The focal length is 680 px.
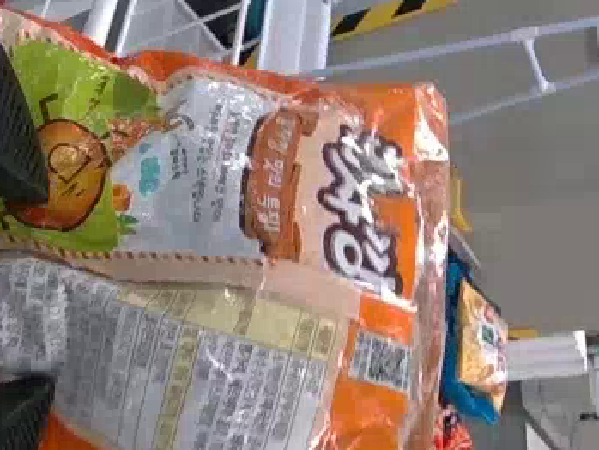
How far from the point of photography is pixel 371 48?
187.7 centimetres

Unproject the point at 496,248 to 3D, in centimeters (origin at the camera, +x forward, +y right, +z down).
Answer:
(160.3, 46.3, 5.7)

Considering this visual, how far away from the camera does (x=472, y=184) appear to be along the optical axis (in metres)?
1.50

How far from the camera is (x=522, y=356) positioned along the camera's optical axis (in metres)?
2.18

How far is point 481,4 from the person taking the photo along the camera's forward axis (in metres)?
1.75

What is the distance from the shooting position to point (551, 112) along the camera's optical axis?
1.48m

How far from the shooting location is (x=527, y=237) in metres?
1.55

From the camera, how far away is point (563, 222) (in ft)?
4.87

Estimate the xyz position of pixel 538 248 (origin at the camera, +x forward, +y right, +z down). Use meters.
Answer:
(1.586, 0.554, 0.056)

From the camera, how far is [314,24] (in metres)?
1.77

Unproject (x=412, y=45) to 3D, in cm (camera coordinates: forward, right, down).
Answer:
(180.3, 29.2, -46.1)

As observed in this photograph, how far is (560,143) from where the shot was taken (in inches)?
56.77
